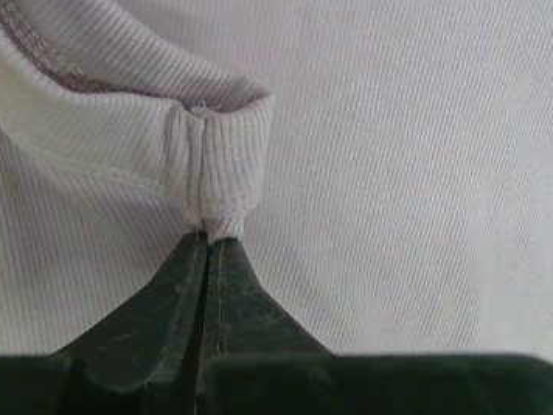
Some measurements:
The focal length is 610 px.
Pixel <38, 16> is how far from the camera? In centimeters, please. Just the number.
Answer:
13
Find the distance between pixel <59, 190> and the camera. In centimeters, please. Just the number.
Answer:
15
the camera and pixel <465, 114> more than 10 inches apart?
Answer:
No
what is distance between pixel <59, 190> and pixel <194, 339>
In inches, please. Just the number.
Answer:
3
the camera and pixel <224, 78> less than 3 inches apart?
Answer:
No
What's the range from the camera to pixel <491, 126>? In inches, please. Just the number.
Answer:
8
